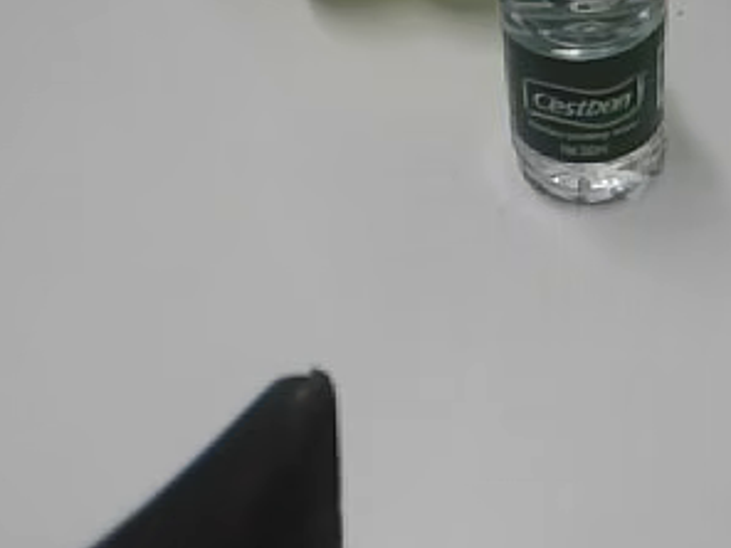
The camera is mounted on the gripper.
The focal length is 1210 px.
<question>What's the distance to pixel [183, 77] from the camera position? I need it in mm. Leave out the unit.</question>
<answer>531</answer>
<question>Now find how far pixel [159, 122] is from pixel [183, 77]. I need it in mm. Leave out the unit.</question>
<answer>26</answer>
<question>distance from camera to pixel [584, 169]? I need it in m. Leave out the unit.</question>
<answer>0.432</answer>
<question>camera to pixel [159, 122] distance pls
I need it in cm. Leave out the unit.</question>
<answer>51.6</answer>
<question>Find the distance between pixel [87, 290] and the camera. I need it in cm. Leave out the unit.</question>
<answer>46.9</answer>
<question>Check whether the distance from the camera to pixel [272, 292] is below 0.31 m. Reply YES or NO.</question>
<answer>NO</answer>
